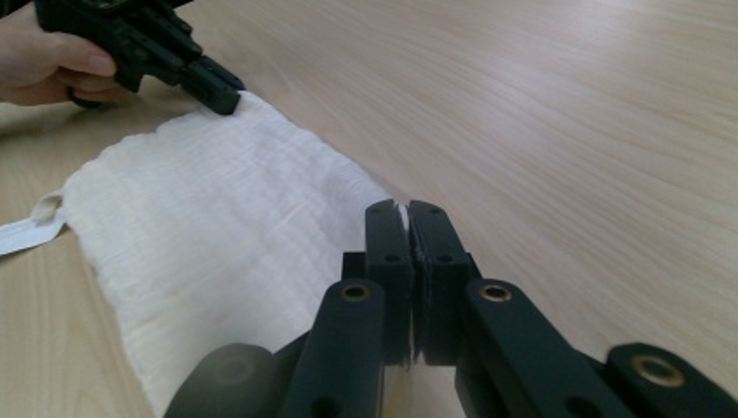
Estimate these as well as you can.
(1) Compare the depth of pixel (536,204) and pixel (545,136). Which is farther?
Solution: Pixel (545,136)
(2) How far is pixel (33,58) from where the picture was taken? Roughly is fine.
Solution: Approximately 253 millimeters
(3) Straight-line distance, pixel (557,255) to pixel (536,204)? Roughly is fine.
Solution: Approximately 31 millimeters
(4) Distance between pixel (161,321) and pixel (213,162) please
Roughly is fine.
Solution: Approximately 113 millimeters
(5) Which of pixel (557,255) or pixel (566,70) is the shorter distance from the camera?
Solution: Pixel (557,255)
(6) Checking: how far is pixel (213,162) from my camera right now? Roughly is fine.
Solution: Approximately 257 millimeters
